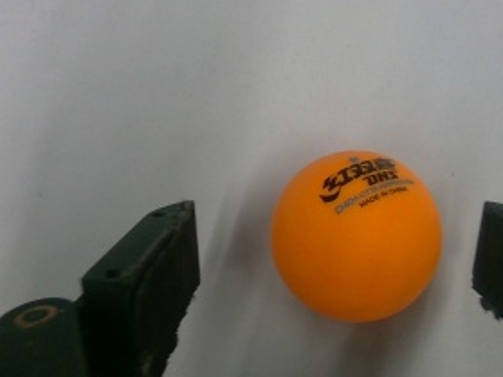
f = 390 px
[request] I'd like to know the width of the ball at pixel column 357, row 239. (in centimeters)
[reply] 4.0
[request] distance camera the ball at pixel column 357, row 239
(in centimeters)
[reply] 8.1
